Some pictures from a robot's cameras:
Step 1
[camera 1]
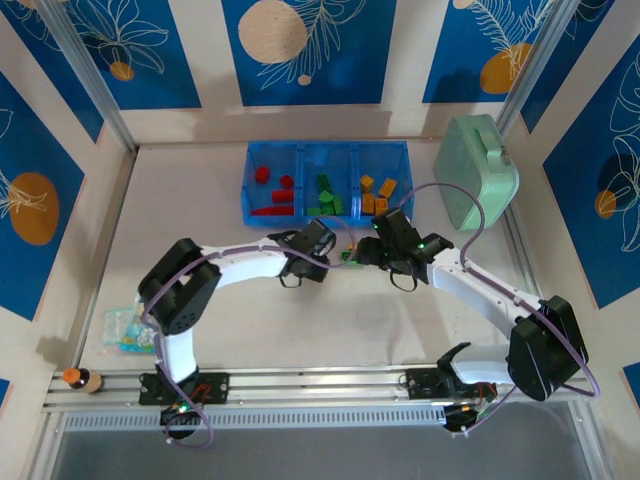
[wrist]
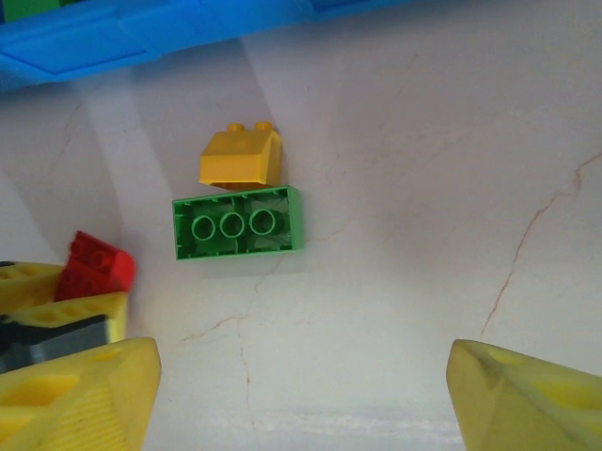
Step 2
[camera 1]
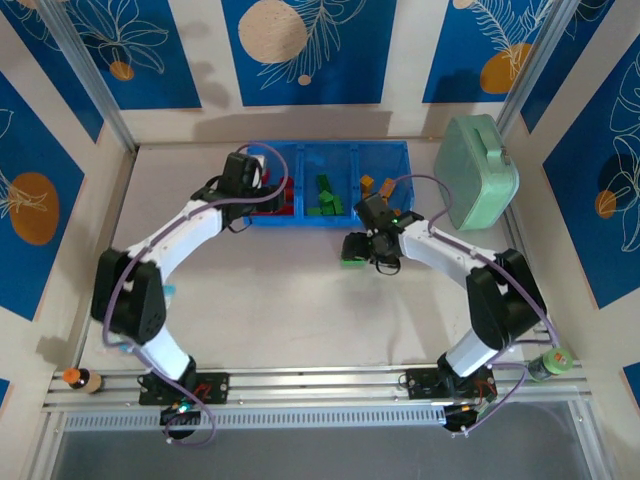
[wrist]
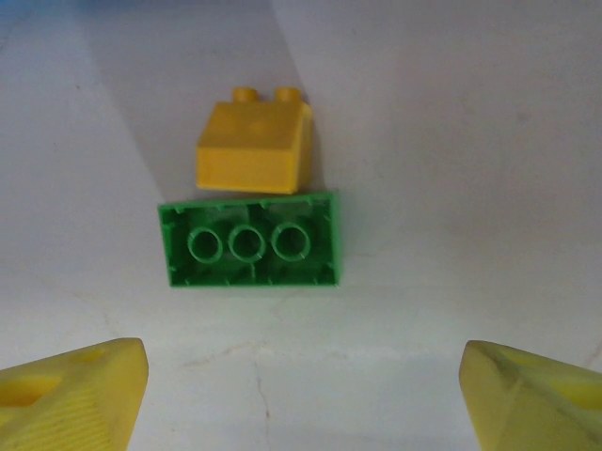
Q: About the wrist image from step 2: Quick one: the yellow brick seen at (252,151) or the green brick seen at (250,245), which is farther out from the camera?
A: green brick
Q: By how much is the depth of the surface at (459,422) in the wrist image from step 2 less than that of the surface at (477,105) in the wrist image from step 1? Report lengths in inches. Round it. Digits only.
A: 1
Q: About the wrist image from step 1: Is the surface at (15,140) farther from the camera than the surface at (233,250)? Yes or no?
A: Yes.
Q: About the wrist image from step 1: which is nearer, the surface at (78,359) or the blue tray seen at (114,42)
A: surface at (78,359)
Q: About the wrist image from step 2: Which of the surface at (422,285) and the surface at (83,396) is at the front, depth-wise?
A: surface at (83,396)
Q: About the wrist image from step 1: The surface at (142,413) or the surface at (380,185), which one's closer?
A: surface at (142,413)
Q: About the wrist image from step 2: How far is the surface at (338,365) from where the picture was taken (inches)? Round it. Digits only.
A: 6
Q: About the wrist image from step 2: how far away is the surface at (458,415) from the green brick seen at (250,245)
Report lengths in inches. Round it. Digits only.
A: 4
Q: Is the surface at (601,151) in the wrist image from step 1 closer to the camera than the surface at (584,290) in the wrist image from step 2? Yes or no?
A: No.
